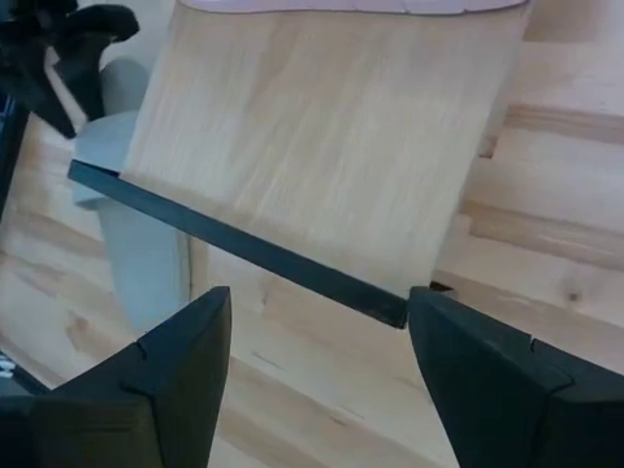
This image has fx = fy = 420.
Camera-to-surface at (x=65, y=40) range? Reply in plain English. Seen from the camera, the surface at (x=65, y=40) lies at a depth of 14.0 in.
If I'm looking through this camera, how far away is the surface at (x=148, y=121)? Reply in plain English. The estimated depth of the surface at (x=148, y=121) from the camera is 10.0 in.
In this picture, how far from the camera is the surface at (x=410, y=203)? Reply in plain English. The camera sees the surface at (x=410, y=203) at a depth of 7.3 in.
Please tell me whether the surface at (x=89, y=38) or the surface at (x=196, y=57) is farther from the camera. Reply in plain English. Of the surface at (x=89, y=38) and the surface at (x=196, y=57), the camera is farther from the surface at (x=89, y=38).
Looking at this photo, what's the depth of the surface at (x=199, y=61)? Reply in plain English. The surface at (x=199, y=61) sits 9.5 in from the camera.
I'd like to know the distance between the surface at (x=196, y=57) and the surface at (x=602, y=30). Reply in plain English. In the real scene, the surface at (x=196, y=57) and the surface at (x=602, y=30) are separated by 10.7 in, point to point.
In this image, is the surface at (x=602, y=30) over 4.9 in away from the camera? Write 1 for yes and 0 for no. 1
